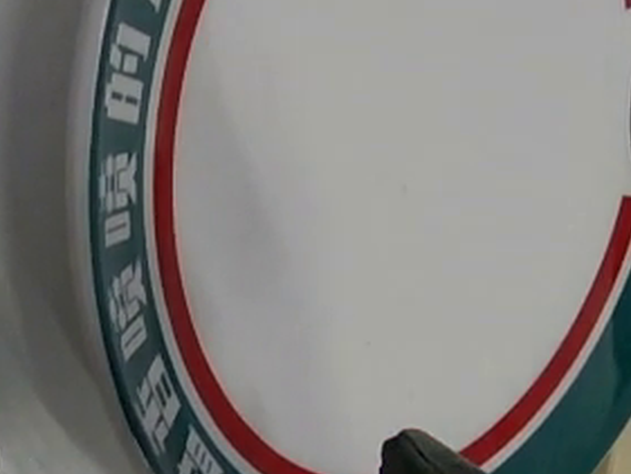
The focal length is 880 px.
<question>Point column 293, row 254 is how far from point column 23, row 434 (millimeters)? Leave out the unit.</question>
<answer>62</answer>
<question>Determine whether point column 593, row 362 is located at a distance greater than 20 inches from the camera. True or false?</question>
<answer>false</answer>
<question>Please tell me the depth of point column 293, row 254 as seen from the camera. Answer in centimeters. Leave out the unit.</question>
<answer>17.4</answer>
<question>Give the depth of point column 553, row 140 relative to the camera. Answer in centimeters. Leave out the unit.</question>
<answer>22.4</answer>
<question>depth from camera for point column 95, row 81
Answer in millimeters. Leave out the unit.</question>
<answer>119</answer>
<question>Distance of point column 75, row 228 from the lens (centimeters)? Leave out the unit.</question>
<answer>12.3</answer>
